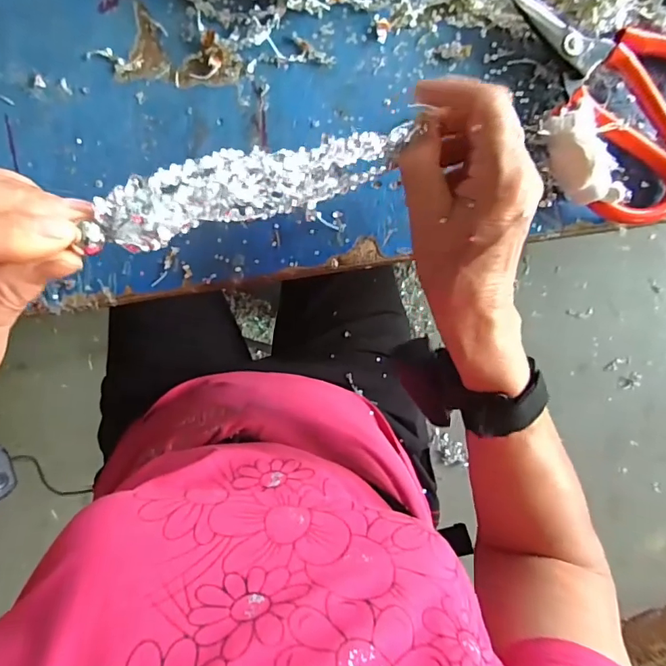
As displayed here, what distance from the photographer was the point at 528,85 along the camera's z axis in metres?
0.343

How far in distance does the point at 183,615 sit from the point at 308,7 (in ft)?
1.179

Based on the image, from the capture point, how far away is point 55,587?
20.5 centimetres

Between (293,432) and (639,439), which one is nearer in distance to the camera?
(293,432)

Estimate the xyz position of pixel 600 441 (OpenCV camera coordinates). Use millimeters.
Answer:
(585, 248, 1133)

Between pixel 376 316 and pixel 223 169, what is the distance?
1.096ft

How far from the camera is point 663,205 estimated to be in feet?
1.138

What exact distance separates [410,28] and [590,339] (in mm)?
957

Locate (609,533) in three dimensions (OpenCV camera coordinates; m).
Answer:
(0.621, 0.465, 1.154)

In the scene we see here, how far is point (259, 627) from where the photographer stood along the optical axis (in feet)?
0.646

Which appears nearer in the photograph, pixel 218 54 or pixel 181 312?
pixel 218 54

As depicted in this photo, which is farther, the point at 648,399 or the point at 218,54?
the point at 648,399

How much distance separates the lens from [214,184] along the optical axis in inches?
7.50

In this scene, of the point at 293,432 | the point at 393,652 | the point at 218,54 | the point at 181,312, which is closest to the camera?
the point at 393,652

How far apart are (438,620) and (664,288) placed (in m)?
1.128

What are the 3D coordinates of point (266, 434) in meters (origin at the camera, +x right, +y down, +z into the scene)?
(-0.058, 0.083, 0.376)

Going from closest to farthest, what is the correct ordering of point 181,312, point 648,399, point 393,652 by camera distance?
point 393,652 < point 181,312 < point 648,399

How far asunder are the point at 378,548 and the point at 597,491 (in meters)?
1.097

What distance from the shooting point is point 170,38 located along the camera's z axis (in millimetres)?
316

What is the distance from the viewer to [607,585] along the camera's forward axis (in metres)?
0.338

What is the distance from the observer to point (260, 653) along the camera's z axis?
18.6 cm

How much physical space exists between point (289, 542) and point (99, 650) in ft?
0.324

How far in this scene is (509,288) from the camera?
0.283 m
